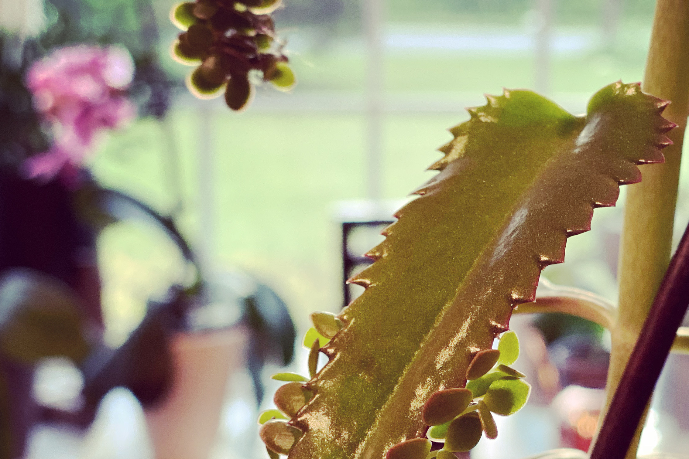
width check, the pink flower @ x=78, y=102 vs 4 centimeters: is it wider yes
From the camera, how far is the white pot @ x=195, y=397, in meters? Maybe 1.021 meters.
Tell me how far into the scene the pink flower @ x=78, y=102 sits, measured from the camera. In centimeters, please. Close to 101.8 centimeters.
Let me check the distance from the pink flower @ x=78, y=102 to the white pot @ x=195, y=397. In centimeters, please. Close to 24.6 centimeters.
